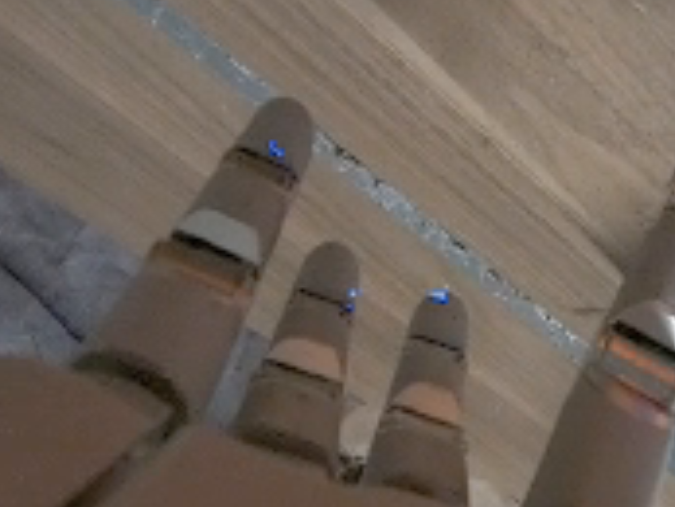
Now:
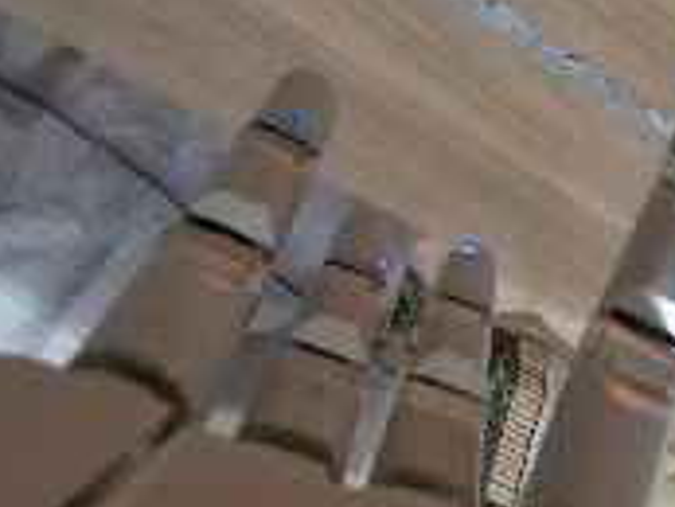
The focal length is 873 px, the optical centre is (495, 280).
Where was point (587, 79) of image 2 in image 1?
[472, 266]
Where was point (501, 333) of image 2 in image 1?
hidden
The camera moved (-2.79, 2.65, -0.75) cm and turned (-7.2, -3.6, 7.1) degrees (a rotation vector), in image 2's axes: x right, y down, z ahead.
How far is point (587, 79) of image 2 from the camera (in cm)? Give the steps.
Match in image 1: (472, 266)
Lens distortion: small, but non-square pixels can throw off triangulation
Estimated depth ≈ 35.8 cm
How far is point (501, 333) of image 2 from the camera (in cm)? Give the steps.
Match in image 1: hidden, so can't triangulate
Estimated depth ≈ 63.6 cm
